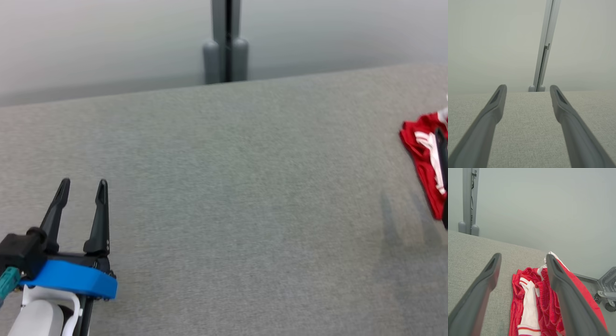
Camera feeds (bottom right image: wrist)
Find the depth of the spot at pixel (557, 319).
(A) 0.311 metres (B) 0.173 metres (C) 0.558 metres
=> B
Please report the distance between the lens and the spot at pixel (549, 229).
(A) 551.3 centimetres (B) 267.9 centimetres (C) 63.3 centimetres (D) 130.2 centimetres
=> C
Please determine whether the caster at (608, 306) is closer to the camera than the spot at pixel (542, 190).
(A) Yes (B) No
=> B
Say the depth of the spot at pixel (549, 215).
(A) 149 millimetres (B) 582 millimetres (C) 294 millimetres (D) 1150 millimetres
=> B
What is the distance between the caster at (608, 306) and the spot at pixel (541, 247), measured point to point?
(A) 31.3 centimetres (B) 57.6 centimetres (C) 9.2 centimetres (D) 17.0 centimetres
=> B
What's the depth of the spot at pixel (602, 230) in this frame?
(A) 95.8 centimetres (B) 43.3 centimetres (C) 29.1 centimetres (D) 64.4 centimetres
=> D
